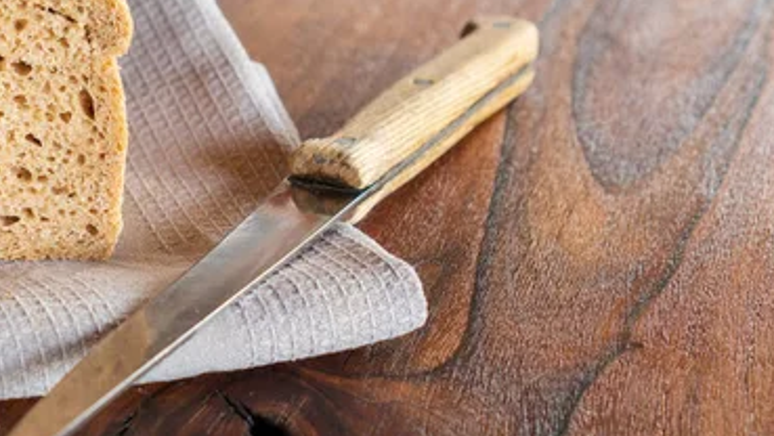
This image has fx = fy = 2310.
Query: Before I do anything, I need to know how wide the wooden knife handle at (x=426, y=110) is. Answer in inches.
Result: about 0.9 inches
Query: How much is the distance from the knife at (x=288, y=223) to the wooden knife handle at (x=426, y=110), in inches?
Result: about 2.8 inches
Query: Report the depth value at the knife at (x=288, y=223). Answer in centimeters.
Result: about 58.2 centimeters
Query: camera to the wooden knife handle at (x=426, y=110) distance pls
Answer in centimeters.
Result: about 63.1 centimeters
